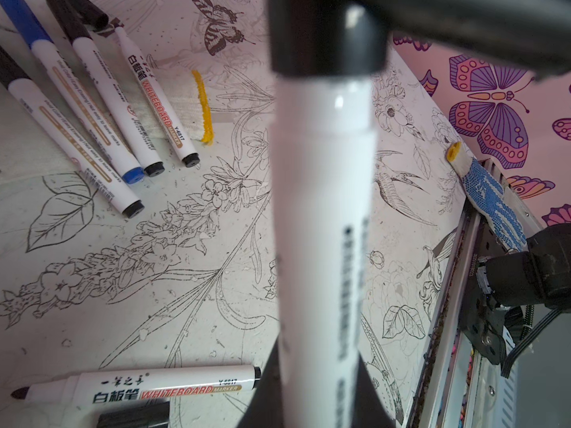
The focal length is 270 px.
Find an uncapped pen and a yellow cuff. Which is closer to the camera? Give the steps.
Uncapped pen: pixel (133, 387), depth ~ 15.1 cm
Yellow cuff: pixel (204, 104), depth ~ 24.5 cm
Depths: 15.1 < 24.5
Closer: uncapped pen
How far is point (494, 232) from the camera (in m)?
0.464
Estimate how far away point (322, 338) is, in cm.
4.2
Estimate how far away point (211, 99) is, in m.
0.263
